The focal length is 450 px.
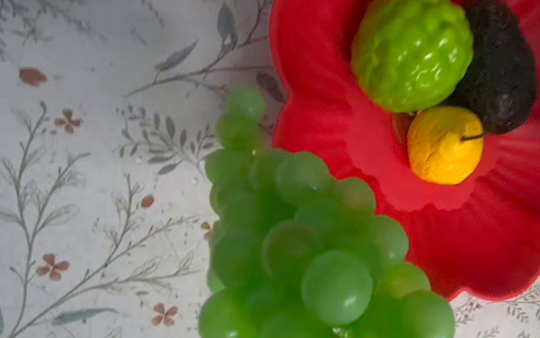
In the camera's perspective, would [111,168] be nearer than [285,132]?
No

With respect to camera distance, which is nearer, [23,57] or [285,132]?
[285,132]

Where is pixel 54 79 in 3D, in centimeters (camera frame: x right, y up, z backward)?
(-11.0, 4.3, -29.5)

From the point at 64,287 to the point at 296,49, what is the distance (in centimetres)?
18.1

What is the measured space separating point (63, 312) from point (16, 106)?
0.351 ft

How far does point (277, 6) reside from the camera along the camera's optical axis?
0.857 ft

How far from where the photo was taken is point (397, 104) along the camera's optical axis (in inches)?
11.16

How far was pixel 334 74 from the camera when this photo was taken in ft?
1.019

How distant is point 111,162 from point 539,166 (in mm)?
297

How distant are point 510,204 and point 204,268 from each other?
0.224m

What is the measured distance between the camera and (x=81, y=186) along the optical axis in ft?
0.965

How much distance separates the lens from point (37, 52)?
295 millimetres

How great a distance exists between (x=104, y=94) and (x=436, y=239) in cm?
22.5

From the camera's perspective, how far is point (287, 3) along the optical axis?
0.873 ft

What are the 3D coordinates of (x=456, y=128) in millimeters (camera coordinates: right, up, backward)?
(118, 25, -271)

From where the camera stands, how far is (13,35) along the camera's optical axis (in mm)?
294

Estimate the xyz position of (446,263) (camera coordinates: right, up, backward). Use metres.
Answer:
(0.123, -0.062, -0.295)

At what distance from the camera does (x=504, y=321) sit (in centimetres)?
33.0

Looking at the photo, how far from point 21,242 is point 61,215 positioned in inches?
0.90

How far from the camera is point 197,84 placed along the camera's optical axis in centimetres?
30.5
